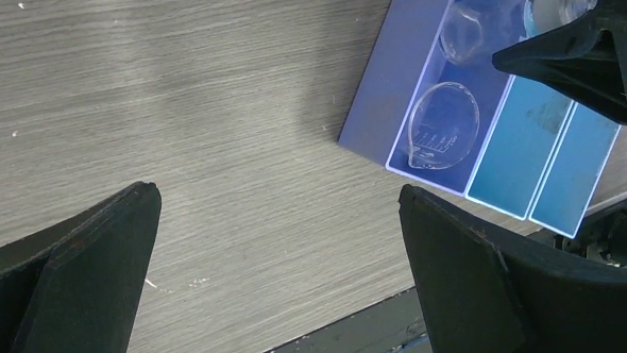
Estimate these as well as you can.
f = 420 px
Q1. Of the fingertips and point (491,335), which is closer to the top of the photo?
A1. the fingertips

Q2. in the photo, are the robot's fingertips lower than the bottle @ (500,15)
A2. yes

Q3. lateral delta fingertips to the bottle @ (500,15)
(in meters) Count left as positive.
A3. -0.131

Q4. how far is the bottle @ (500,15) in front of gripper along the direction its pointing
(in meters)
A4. 0.132

